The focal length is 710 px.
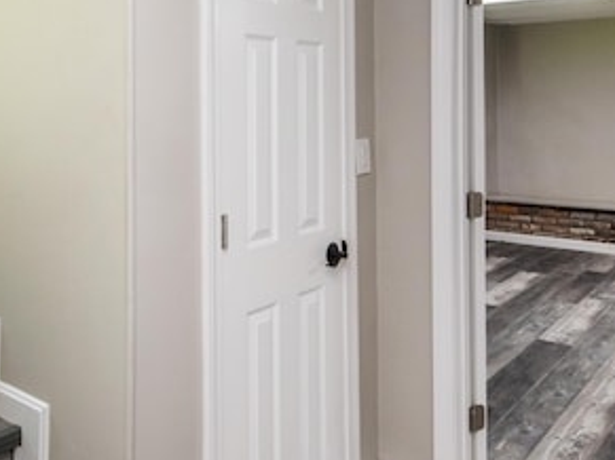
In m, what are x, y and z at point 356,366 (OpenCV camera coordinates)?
(0.16, 0.49, 2.61)

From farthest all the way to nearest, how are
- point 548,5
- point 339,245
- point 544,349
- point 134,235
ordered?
point 548,5
point 544,349
point 339,245
point 134,235

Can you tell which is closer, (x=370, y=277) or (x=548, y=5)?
(x=370, y=277)

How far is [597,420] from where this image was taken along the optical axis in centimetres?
367

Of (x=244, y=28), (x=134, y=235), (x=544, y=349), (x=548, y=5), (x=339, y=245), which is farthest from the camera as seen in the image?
(x=548, y=5)

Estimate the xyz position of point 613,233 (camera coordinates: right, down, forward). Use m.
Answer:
(3.06, 0.04, 7.78)

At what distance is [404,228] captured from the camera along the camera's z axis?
2.69 m

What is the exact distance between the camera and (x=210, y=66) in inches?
74.4

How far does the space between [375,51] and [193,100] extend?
102 centimetres

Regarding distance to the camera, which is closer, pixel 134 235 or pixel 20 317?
pixel 134 235

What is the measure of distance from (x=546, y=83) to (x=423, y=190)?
591 cm

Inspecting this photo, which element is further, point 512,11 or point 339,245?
point 512,11

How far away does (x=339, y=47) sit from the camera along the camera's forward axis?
2.46 meters

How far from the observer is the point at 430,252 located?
263 centimetres

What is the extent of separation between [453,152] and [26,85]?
1436 millimetres

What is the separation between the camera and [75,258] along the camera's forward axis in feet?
6.07

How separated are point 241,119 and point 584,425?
8.20 feet

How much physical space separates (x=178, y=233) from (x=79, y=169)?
313 millimetres

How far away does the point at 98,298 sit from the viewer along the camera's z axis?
1.79 m

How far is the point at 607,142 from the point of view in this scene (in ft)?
25.3

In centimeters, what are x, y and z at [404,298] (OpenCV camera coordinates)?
(35, 25, 271)

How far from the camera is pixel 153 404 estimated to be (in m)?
1.78

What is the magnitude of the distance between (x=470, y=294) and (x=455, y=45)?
0.88 metres
